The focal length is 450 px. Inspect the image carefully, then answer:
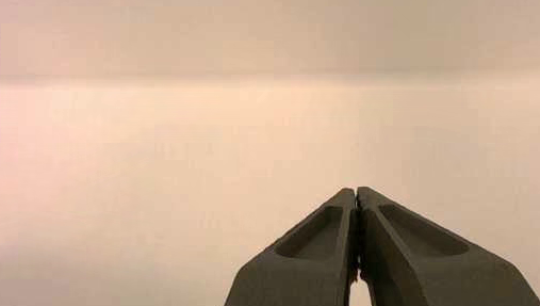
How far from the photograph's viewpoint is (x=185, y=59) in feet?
2.09

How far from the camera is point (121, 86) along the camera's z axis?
26.43 inches

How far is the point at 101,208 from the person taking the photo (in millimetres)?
533

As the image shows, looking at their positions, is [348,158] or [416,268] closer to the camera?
[416,268]

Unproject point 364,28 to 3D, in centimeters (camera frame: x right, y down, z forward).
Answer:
(11.8, -15.4, 54.2)

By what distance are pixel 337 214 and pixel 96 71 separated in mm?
666

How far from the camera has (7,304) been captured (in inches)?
18.79

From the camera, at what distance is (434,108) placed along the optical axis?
533 mm

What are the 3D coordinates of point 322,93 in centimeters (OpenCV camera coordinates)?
(7.0, -7.8, 58.5)

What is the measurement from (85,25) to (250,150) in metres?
0.29

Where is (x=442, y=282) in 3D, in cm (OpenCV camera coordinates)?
(2.4, 1.8, 6.1)

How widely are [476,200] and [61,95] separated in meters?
0.58

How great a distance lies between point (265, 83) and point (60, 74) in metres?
0.32

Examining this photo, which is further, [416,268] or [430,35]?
[430,35]

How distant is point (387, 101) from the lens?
0.56m

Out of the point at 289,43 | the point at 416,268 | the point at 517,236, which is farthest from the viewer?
the point at 289,43

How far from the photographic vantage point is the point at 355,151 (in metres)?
0.51

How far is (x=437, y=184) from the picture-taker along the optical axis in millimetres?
464

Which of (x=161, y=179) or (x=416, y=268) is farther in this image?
(x=161, y=179)

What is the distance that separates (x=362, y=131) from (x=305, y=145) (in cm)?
7.0

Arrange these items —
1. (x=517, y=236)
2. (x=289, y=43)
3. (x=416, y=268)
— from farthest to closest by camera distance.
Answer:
(x=289, y=43) > (x=517, y=236) > (x=416, y=268)

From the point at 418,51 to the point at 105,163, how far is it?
0.41 meters

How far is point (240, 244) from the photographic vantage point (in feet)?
1.52
